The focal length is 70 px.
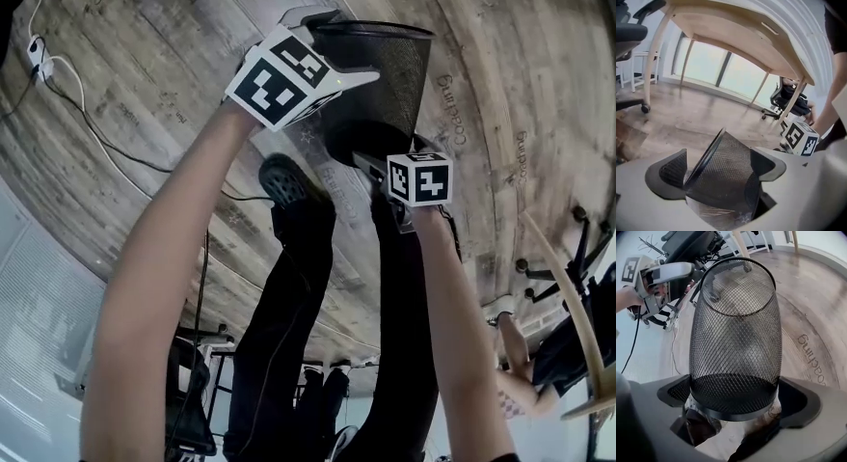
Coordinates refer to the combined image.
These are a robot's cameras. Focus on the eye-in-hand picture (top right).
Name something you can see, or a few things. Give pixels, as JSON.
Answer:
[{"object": "table", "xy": [735, 33]}]

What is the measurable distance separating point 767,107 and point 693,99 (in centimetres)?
154.5

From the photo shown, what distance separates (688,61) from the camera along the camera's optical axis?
0.877m

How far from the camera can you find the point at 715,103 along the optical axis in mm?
790

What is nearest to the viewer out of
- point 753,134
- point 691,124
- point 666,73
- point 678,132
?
point 678,132

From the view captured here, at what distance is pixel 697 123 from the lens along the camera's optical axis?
1.403ft

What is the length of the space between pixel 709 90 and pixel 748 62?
3.024 feet

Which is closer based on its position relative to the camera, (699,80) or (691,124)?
(691,124)

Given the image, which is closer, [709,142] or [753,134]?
[709,142]

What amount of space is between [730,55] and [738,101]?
2.802 ft

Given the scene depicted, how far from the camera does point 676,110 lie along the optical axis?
424 millimetres

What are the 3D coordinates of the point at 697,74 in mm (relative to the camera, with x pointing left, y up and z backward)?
(621, 791, -1064)

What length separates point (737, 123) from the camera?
0.646 metres

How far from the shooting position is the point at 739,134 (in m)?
0.527

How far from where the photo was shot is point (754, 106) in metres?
1.306

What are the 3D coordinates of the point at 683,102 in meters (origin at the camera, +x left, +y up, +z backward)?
(0.451, 0.129, -0.541)

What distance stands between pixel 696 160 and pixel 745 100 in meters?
1.160

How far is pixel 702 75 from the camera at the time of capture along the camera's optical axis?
1101mm
